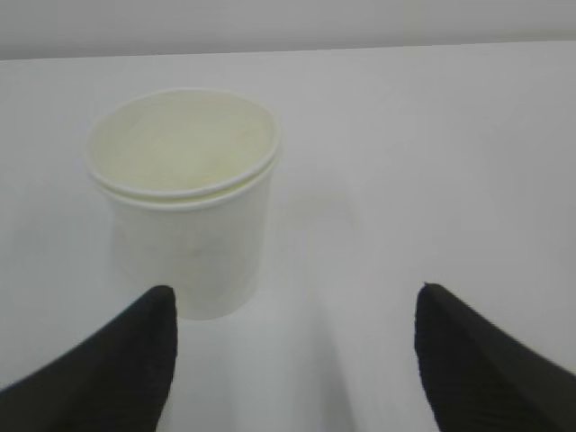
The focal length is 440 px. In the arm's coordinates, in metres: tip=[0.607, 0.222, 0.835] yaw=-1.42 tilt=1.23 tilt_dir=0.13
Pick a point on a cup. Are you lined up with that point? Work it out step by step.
Cup: at (193, 238)
Spot straight below the gripper: (283, 429)
Offset right in the image ≈ -0.039 m
Offset up in the image ≈ 0.050 m
Image right, in the arm's axes = (cos(yaw), sin(yaw)) = (cos(-1.42), sin(-1.42)) = (0.150, -0.989)
Image up, in the arm's axes = (-sin(yaw), cos(yaw)) = (0.989, 0.150)
Move = offset right · image right + offset up · image up = -0.039 · (0.150, -0.989) + 0.050 · (0.989, 0.150) = (0.044, 0.046) m
Target = tip + move = (0.607, 0.222) + (0.044, 0.046) = (0.651, 0.268) m
Distance to move = √(0.044² + 0.046²) = 0.064 m
Lined up (within 0.02 m)? 0.064 ≥ 0.02, so no
